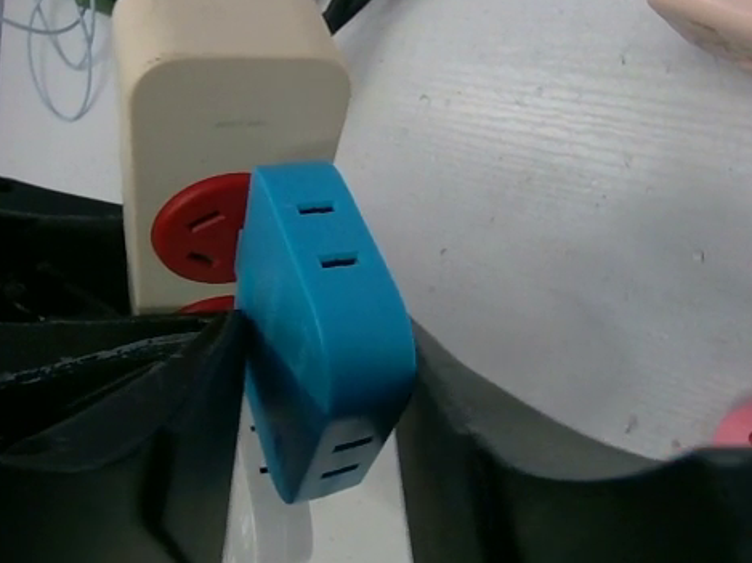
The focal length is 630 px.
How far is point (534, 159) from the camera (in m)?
0.254
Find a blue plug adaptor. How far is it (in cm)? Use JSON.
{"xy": [332, 358], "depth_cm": 10.1}
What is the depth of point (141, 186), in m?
0.134
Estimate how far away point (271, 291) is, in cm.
12.4
